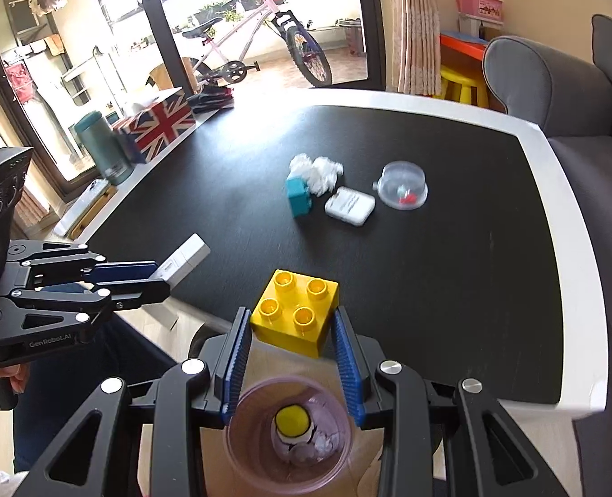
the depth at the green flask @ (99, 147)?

38.7 cm

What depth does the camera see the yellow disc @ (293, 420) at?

51.6 cm

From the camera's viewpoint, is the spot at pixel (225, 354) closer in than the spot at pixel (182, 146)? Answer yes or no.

Yes

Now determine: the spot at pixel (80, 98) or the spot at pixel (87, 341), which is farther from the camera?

The spot at pixel (80, 98)

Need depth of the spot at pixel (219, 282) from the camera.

26.9 cm

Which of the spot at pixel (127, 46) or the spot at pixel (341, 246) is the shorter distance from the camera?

The spot at pixel (341, 246)

